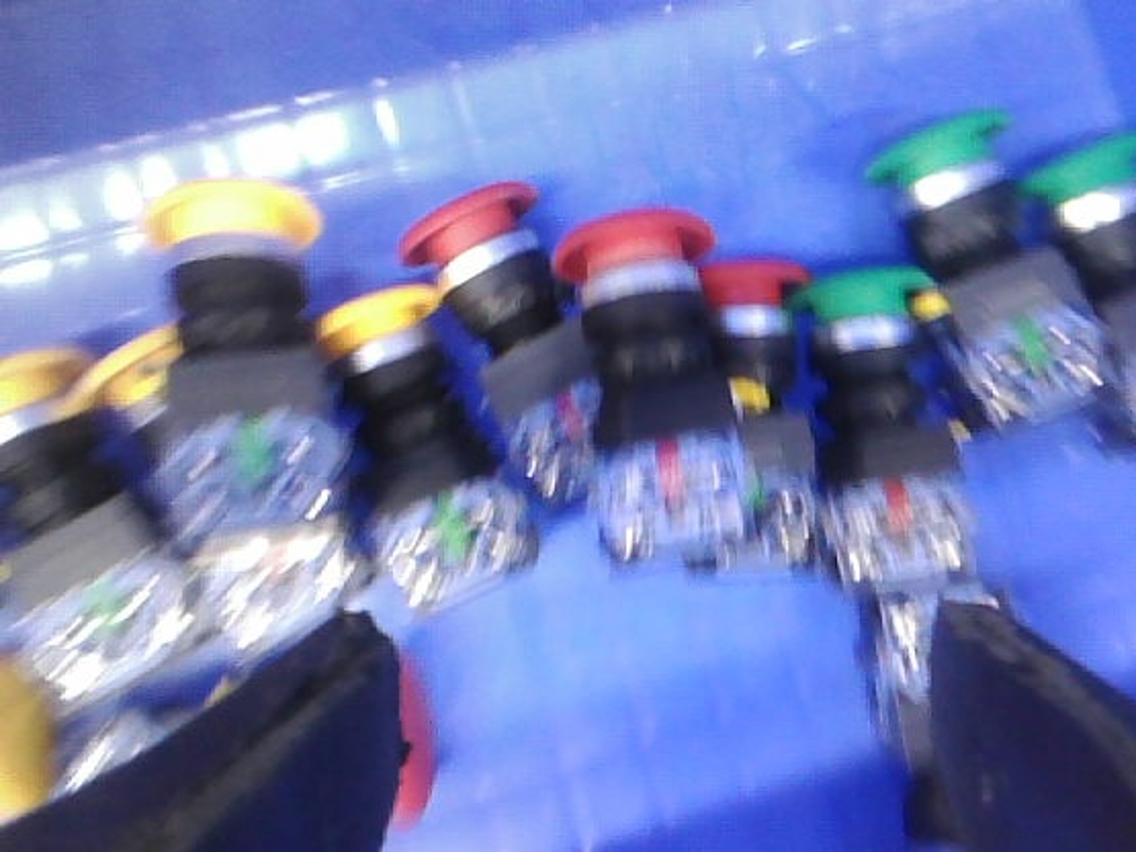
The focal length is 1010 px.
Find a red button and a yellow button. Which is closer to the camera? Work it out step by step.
Red button: at (488, 214), depth: about 24.2 cm
Yellow button: at (242, 205), depth: about 21.8 cm
Comparison: 21.8 < 24.2
Answer: yellow button
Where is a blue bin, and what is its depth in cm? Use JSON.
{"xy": [666, 803], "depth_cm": 26.5}
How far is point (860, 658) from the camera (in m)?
0.265
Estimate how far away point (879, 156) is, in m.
0.261
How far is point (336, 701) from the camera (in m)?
0.096
